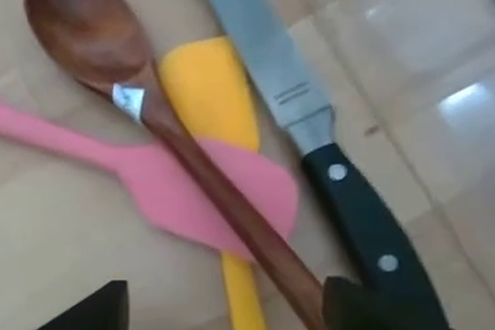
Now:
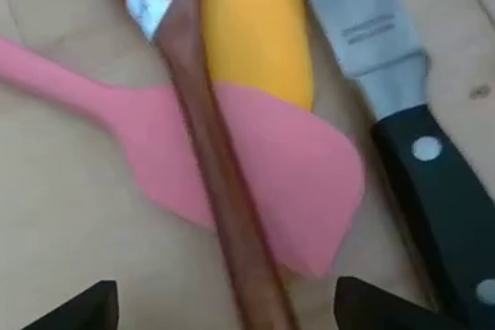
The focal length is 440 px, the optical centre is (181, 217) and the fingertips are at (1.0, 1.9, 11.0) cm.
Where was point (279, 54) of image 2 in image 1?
[233, 118]
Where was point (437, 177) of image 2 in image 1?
[347, 191]
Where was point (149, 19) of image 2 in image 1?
[132, 105]
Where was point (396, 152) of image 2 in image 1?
[319, 176]
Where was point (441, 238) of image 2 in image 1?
[353, 232]
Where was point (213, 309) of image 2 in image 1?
[204, 299]
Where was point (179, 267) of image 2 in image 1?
[176, 274]
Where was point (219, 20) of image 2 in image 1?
[188, 95]
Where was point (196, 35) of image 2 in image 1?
[170, 110]
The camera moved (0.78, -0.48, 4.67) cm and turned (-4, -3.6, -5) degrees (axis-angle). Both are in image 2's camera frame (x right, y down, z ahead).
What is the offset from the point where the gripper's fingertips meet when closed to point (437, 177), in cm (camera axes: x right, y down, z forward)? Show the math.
In image 1: (347, 191)
Lens distortion: small
Corrected for the turn = (347, 191) rotated by (4, 3.6, 5) degrees = (383, 175)
Shift in x = 383 − 437 = -54 px
Pixels from centre = 383 − 181 = 202 px
Depth = (focal length × move right − pixels from centre × move ahead) ÷ shift = (440 × 0.78 − 202 × 4.67) ÷ (-54) = (343.2 − 943.34) ÷ (-54) = -600.14 ÷ (-54) = 11.1 cm
Right of the camera = (x − centre x) × depth ÷ focal length = (437 − 181) × 11.1 ÷ 440 = 6.5 cm
Down from the camera = (y − centre y) × depth ÷ focal length = (177 − 217) × 11.1 ÷ 440 = -1.0 cm
Offset = (right, down, depth) − fingertips = (6.5, -1.0, 11.1) − (1.0, 1.9, 11.0) = (5.5, -2.9, 0.1) cm
Between the fingers? no
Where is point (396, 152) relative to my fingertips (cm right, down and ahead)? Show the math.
In image 1: (319, 176)
Lens distortion: small
Corrected for the turn = (319, 176) rotated by (4, 3.6, 5) degrees = (356, 157)
Shift in x = 356 − 396 = -40 px
Pixels from centre = 356 − 181 = 175 px
Depth = (focal length × move right − pixels from centre × move ahead) ÷ shift = (440 × 0.78 − 175 × 4.67) ÷ (-40) = (343.2 − 817.25) ÷ (-40) = -474.05 ÷ (-40) = 11.9 cm
Right of the camera = (x − centre x) × depth ÷ focal length = (396 − 181) × 11.9 ÷ 440 = 5.8 cm
Down from the camera = (y − centre y) × depth ÷ focal length = (152 − 217) × 11.9 ÷ 440 = -1.8 cm
Offset = (right, down, depth) − fingertips = (5.8, -1.8, 11.9) − (1.0, 1.9, 11.0) = (4.8, -3.7, 0.9) cm
Between the fingers? no
